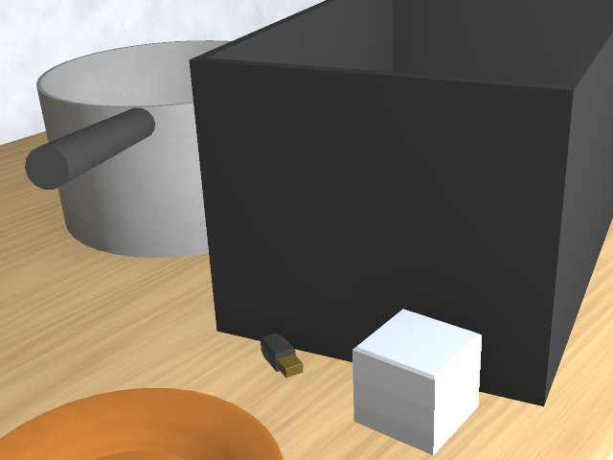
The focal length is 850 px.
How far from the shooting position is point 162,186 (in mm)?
596

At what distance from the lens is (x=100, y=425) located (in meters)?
0.427

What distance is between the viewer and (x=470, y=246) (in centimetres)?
42.5

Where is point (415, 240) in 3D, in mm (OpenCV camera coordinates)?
(56, 5, 437)

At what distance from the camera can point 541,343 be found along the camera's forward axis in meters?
0.429

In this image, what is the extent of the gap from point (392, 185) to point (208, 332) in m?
0.165

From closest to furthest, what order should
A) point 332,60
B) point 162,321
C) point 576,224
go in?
point 576,224
point 162,321
point 332,60

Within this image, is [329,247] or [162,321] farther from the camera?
[162,321]

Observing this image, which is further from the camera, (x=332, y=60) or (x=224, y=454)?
(x=332, y=60)

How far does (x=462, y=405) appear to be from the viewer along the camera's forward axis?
1.397 feet

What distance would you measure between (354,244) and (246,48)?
13.5 cm

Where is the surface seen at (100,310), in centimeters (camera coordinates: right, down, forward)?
(-13.5, 5.2, 55.6)

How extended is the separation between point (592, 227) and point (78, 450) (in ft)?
1.081

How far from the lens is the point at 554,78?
665mm

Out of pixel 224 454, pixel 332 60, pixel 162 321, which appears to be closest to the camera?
pixel 224 454

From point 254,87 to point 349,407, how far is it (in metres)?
0.176

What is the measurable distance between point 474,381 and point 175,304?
0.706ft

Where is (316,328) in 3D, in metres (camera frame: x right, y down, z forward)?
(0.006, 0.057, 0.490)

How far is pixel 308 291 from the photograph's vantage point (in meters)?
0.481

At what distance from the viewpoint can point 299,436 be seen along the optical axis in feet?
1.412

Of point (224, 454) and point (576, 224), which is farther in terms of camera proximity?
point (576, 224)

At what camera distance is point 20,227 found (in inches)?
26.81

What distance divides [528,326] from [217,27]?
731 millimetres
